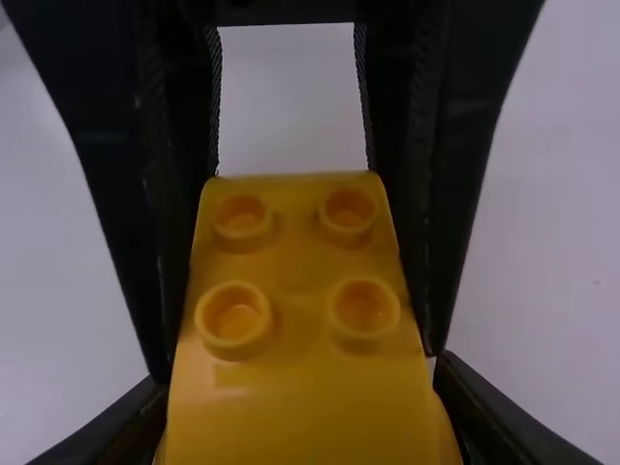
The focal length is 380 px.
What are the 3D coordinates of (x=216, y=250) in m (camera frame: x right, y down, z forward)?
(-0.015, 0.002, 0.061)

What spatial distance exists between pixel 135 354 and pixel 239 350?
82mm

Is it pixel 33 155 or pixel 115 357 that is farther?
pixel 33 155

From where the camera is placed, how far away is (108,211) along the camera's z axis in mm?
49

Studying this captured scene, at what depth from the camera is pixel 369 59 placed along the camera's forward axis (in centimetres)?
8.3

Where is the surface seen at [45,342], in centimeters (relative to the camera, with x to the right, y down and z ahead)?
(-8.6, 3.4, 12.1)

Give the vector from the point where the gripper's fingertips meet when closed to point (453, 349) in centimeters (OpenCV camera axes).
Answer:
(4.0, -0.3, 1.3)

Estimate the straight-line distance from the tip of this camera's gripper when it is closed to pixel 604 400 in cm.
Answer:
7.5

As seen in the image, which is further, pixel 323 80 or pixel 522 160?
pixel 323 80

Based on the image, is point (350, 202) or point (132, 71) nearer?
point (132, 71)

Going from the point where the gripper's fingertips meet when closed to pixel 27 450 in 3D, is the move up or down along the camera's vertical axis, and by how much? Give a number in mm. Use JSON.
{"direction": "down", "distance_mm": 23}

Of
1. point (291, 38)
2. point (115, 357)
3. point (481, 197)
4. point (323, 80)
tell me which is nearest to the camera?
point (115, 357)

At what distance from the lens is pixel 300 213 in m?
0.064

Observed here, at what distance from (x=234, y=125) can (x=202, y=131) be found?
0.339ft

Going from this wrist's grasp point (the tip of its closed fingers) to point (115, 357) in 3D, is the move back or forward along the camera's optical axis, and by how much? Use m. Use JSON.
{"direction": "forward", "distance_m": 0.021}

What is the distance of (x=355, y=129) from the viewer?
17.5cm

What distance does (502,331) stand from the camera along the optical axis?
110mm

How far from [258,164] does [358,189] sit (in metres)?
0.107

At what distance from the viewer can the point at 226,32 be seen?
24.8 centimetres

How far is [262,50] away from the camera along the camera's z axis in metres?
0.227

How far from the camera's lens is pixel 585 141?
6.17 inches

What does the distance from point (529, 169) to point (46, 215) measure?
0.649 feet

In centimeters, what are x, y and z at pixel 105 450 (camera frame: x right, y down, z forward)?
(-3.0, 3.1, 5.4)

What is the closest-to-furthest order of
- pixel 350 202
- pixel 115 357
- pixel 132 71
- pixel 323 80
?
pixel 132 71, pixel 350 202, pixel 115 357, pixel 323 80

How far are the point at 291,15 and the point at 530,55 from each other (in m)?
0.167

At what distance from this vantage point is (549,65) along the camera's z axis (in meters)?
0.194

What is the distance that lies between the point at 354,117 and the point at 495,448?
0.152 m
